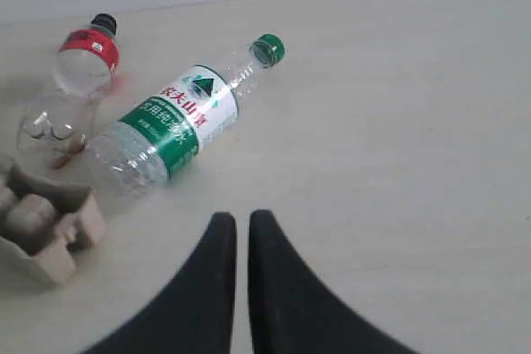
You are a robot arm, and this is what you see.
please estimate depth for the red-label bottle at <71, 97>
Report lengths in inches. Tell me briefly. Looks like 17.9 inches.
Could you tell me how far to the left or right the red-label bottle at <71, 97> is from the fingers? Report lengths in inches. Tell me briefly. For the red-label bottle at <71, 97>: 6.8 inches left.
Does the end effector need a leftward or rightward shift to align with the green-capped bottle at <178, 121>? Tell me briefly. Going by the photo, left.
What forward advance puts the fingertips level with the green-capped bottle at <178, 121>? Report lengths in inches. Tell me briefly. 9.2 inches or so.
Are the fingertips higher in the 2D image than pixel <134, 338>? Yes.
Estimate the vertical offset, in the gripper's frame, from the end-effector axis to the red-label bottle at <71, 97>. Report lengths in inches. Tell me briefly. Shift 2.4 inches down.
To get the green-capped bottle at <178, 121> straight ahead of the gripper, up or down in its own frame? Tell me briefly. It's down.
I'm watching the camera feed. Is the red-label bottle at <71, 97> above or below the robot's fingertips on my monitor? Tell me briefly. In the 2D image, the red-label bottle at <71, 97> is above the robot's fingertips.
